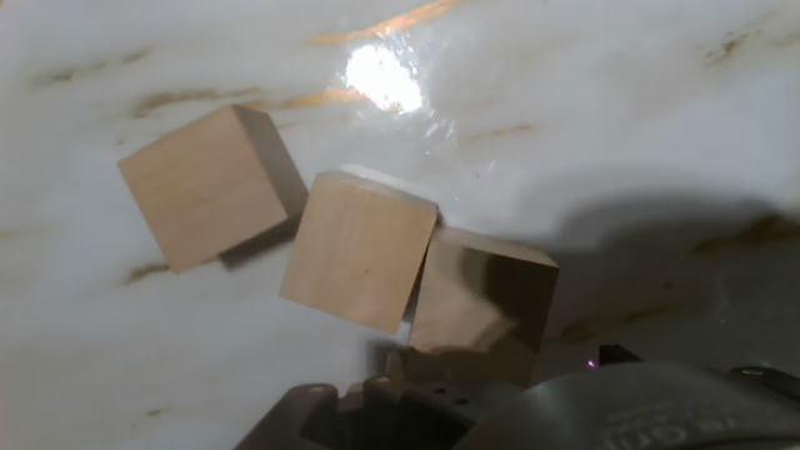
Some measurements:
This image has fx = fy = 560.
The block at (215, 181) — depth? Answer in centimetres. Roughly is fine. Around 21 cm.
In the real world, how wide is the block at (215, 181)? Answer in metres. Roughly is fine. Close to 0.06 m.
